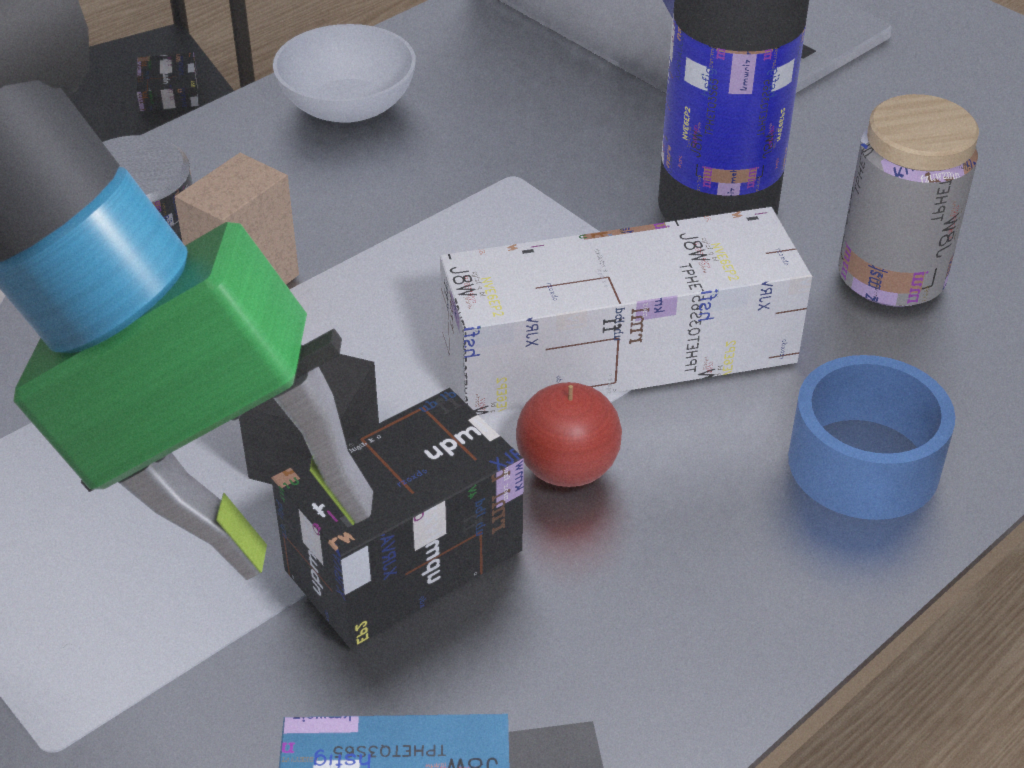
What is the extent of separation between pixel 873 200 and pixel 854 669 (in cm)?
32.5

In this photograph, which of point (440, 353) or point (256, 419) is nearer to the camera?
point (256, 419)

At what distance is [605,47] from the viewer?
1.281m

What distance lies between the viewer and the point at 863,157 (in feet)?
3.377

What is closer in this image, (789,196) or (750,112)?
(750,112)

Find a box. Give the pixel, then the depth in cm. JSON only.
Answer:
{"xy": [413, 522], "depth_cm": 83.9}

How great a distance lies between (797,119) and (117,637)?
0.671 m

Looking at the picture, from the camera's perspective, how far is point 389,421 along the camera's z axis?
0.888 meters

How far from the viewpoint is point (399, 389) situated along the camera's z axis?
1.021m

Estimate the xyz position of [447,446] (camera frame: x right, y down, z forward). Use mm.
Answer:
(-35, 34, 874)

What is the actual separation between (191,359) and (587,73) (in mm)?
799

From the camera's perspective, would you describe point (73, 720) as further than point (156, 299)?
Yes

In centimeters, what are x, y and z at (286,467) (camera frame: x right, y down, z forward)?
(-13.4, 4.9, 94.4)

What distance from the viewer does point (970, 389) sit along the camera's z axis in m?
1.025

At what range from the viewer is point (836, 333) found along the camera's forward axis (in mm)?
1064

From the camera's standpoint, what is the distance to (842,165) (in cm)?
120.2

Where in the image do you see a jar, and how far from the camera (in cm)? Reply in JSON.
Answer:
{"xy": [908, 199], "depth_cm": 101.6}

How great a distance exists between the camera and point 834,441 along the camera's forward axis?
92.3 cm

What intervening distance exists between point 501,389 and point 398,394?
0.231 feet
